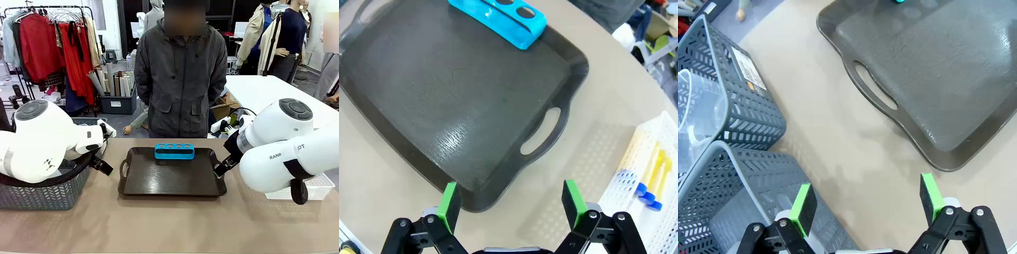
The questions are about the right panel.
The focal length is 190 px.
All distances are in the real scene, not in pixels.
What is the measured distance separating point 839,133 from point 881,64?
11.0 cm

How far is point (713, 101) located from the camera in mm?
230

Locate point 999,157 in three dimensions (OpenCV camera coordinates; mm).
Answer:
(205, 37, 202)

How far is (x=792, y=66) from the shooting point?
285 mm

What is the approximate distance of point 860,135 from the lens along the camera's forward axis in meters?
0.250

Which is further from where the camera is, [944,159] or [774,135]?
[774,135]

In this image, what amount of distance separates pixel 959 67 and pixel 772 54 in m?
0.296

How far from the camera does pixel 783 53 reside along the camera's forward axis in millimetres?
293

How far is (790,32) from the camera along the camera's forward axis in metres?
0.295

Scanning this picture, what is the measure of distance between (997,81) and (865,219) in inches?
10.55

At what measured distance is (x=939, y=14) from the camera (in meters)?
0.234

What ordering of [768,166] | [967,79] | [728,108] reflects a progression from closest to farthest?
[728,108] < [768,166] < [967,79]

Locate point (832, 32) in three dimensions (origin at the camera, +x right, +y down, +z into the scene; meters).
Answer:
(-0.025, -0.144, 0.259)

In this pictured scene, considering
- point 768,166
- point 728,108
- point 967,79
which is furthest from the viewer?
point 967,79

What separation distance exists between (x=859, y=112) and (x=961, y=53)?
16.9cm

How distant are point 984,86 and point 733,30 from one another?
2184 mm

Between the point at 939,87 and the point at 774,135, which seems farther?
the point at 774,135

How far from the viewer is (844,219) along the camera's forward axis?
0.802ft

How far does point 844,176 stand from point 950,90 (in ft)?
0.595

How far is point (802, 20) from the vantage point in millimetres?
292

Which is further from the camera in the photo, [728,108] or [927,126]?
[927,126]

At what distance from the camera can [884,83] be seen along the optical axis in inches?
9.68

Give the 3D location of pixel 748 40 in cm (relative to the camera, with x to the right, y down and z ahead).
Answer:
(-20.1, -17.9, 32.0)
